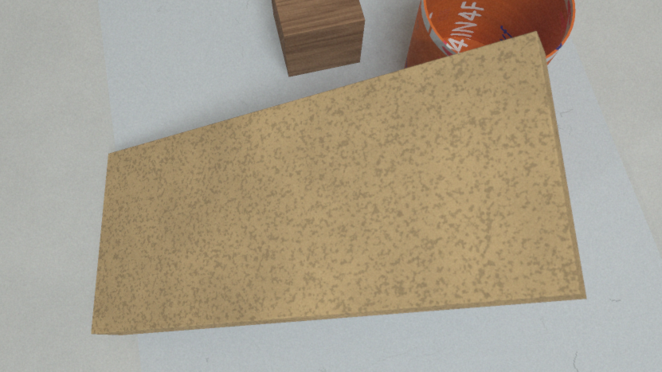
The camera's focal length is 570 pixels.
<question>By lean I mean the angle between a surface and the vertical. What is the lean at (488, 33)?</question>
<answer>1°</answer>
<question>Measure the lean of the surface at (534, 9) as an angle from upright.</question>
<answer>1°</answer>
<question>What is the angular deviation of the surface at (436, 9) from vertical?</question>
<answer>1°</answer>
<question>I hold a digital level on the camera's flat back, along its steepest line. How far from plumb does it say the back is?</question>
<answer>72°</answer>
